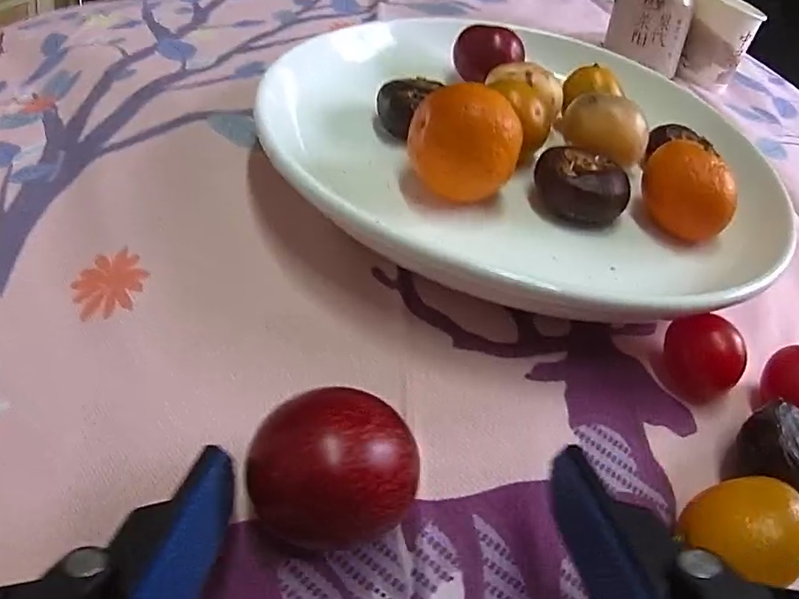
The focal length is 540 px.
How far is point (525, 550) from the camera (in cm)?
13.1
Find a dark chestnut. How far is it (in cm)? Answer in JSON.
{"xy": [582, 188], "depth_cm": 19.9}
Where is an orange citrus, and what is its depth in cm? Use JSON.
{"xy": [465, 136], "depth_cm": 18.6}
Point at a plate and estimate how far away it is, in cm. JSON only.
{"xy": [322, 72], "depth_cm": 25.7}
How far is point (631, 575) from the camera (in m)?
0.074
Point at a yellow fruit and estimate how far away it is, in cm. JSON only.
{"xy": [754, 523], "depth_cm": 10.7}
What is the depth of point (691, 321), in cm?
16.2
